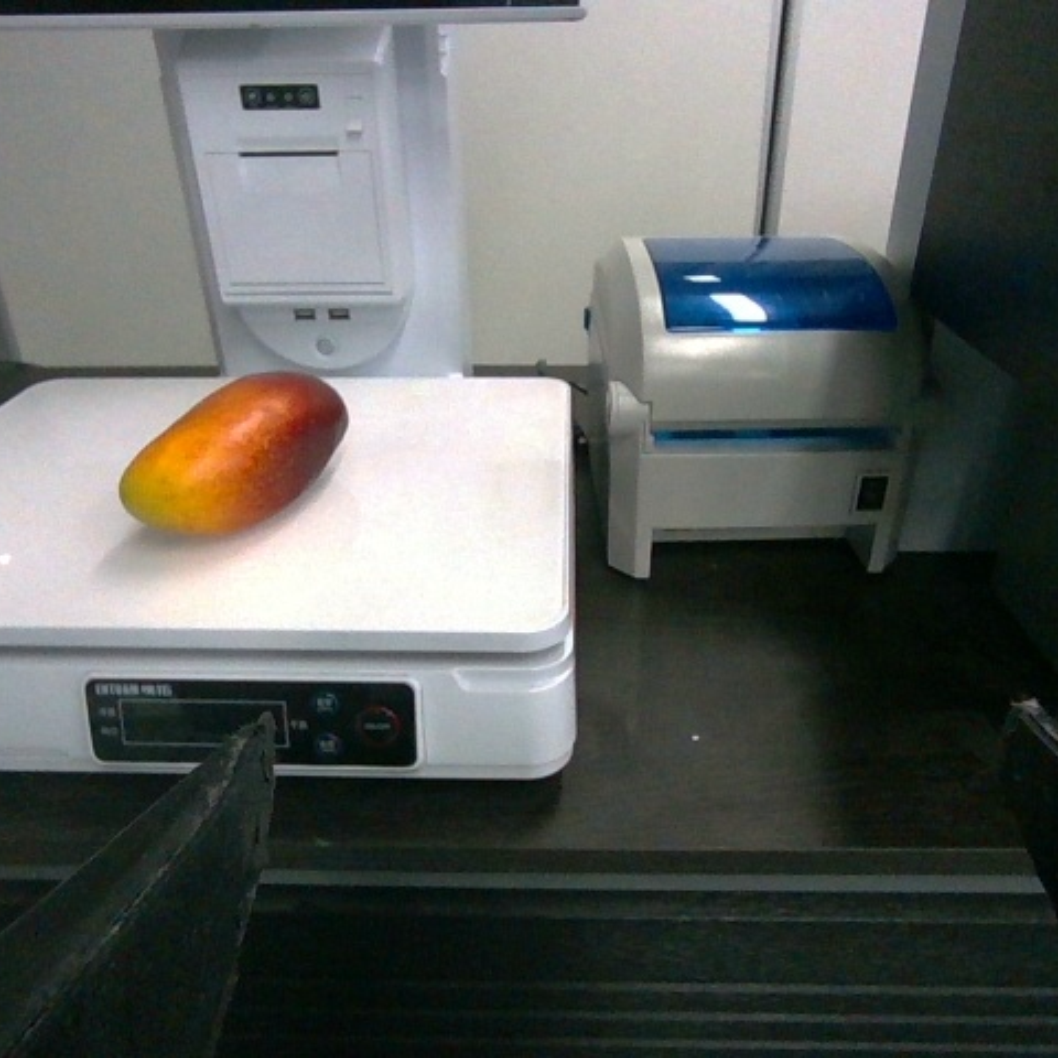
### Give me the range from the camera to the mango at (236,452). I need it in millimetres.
383

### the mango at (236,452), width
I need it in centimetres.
5.8

